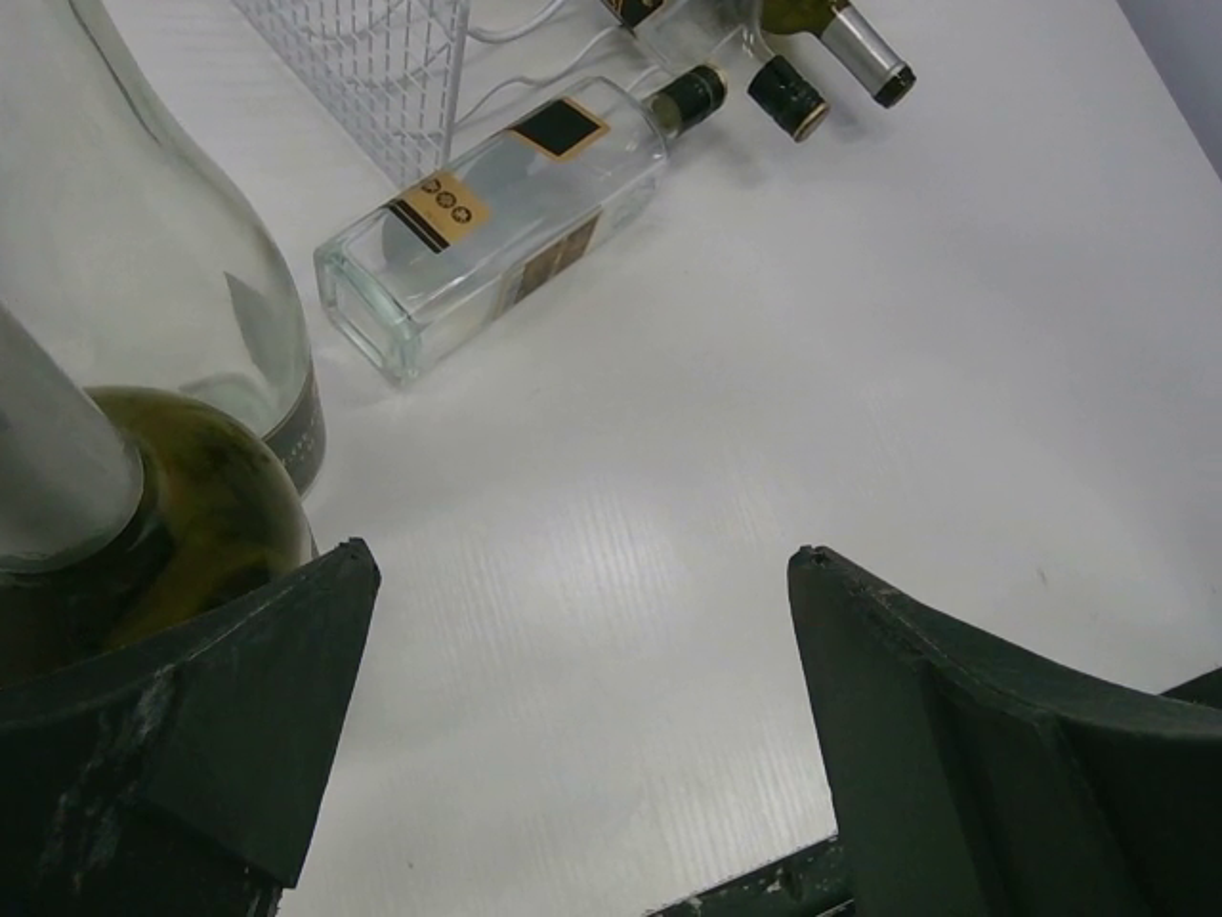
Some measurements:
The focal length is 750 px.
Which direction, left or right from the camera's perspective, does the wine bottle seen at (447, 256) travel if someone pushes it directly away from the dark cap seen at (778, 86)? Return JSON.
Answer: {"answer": "left"}
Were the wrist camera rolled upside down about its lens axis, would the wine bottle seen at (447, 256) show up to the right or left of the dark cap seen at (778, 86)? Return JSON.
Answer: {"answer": "right"}
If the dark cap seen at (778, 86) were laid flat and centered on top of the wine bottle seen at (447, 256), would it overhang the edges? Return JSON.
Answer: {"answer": "no"}
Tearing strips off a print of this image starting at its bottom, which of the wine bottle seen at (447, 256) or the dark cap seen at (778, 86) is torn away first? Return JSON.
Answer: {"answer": "the wine bottle"}
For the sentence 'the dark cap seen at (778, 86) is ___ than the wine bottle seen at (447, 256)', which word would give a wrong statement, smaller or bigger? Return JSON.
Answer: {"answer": "bigger"}
